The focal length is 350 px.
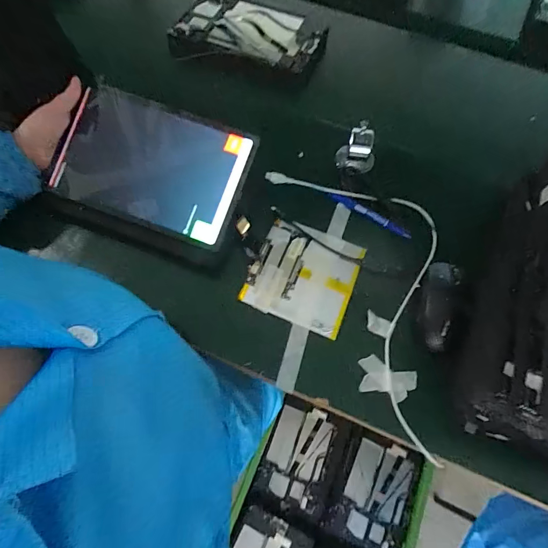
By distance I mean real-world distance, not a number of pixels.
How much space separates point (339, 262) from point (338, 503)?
0.641 meters

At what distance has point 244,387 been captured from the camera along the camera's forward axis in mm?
531

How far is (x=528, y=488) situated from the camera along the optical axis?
35.4 centimetres

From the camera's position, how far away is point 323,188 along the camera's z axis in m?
0.473

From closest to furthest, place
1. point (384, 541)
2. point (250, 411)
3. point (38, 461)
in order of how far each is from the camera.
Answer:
point (38, 461) → point (250, 411) → point (384, 541)

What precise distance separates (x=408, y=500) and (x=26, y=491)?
2.816 ft

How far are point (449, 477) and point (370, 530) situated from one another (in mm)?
343

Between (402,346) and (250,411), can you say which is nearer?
(402,346)

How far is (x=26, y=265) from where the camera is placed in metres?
0.293

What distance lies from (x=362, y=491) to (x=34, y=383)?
2.678ft

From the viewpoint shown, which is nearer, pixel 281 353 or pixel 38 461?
pixel 38 461

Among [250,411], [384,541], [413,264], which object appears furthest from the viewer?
[384,541]

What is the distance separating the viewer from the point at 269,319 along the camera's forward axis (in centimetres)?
41.8

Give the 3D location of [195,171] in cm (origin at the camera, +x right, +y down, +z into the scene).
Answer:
(-9.6, -12.6, 43.0)

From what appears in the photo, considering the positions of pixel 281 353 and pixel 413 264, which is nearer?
pixel 281 353

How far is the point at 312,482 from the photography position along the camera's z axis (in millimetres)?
823

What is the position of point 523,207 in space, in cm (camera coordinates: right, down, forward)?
(31.3, -8.4, 44.2)

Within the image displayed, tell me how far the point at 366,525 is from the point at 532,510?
1.082 feet

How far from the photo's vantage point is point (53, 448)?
17.6cm

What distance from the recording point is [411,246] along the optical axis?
1.490 feet

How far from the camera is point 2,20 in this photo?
433 millimetres

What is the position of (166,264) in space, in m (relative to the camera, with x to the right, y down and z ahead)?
(-0.136, -0.012, 0.443)

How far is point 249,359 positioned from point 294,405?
0.541 metres
